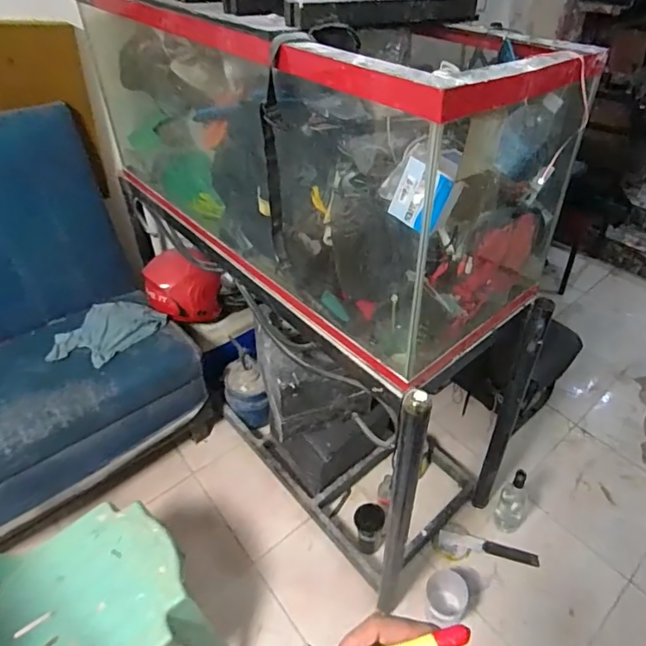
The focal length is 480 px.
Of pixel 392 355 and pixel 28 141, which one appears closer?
pixel 392 355

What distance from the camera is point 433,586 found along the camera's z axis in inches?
53.66

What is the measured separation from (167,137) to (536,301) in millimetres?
971

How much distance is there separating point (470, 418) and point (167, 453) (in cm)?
113.1

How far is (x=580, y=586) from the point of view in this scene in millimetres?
1395

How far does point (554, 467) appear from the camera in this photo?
1682 millimetres

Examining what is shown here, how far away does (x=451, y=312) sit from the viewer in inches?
32.74

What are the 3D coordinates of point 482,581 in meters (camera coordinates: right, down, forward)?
(0.485, 0.757, 1.430)

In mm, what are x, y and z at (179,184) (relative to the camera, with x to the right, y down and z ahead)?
(-352, -356, 1248)

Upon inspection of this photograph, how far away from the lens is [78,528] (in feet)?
4.131

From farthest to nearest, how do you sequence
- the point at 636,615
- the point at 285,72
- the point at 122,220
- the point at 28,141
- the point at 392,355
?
1. the point at 122,220
2. the point at 28,141
3. the point at 636,615
4. the point at 392,355
5. the point at 285,72

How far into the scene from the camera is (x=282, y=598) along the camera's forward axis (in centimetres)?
156.0

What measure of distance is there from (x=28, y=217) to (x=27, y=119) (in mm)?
313

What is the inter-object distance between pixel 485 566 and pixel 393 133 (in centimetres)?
130.6

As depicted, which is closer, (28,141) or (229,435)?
(28,141)

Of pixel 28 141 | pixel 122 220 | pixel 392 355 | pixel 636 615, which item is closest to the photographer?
pixel 392 355

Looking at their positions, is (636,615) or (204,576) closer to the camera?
(636,615)

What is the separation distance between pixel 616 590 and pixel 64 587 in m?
1.439

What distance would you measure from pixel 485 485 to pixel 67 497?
129.2cm

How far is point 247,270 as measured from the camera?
116.0 cm

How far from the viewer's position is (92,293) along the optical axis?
1.833 m

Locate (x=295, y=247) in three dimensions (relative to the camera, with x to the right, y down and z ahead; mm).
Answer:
(-47, -155, 964)

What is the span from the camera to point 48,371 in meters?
1.600
